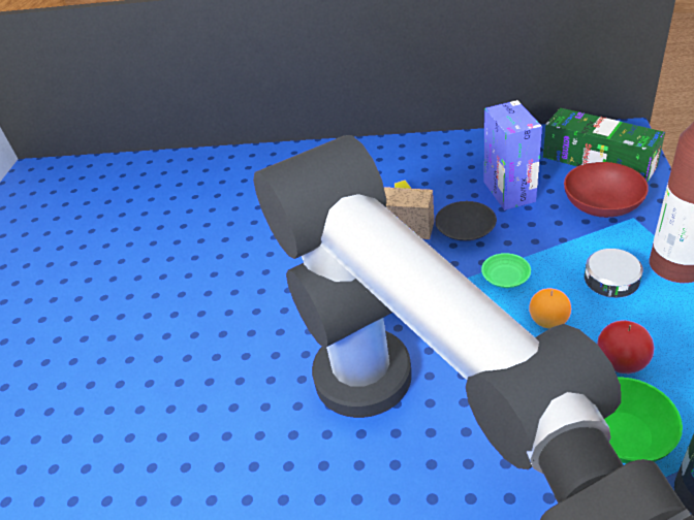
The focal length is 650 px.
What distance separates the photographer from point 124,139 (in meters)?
1.51

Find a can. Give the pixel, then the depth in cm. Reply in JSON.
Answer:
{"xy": [612, 272], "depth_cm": 100.1}

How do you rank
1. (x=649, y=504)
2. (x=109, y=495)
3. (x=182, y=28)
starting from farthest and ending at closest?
(x=182, y=28) > (x=109, y=495) > (x=649, y=504)

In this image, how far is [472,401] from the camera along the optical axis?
708 millimetres

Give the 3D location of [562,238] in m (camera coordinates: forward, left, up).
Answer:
(1.125, -0.375, 0.037)

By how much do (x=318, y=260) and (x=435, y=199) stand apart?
534mm

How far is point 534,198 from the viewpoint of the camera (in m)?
1.20

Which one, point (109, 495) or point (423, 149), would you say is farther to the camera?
point (423, 149)

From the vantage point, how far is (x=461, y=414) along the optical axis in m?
0.89

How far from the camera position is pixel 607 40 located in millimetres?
1261

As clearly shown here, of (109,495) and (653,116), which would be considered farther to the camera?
(653,116)

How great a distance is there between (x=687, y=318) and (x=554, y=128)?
1.512 feet

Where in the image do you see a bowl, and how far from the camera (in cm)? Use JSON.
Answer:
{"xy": [506, 270], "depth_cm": 107.9}

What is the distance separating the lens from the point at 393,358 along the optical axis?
3.071ft

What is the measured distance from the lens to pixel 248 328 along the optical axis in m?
1.07

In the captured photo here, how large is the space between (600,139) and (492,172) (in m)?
0.21

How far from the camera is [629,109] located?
53.44 inches

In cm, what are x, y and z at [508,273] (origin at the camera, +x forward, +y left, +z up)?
(107.3, -26.8, -2.3)

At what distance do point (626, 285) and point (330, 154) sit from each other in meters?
0.53
